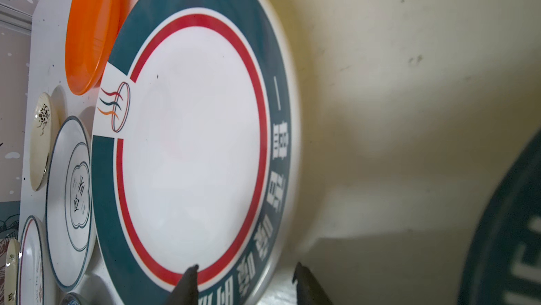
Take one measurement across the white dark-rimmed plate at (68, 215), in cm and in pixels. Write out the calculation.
Physical size ≈ 18.3 cm
Edges: (63, 123), (75, 287)
Size in the image = √((75 - 63)² + (287 - 123)²) = 164 px
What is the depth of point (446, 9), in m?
0.074
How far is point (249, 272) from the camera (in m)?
0.099
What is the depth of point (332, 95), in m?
0.096
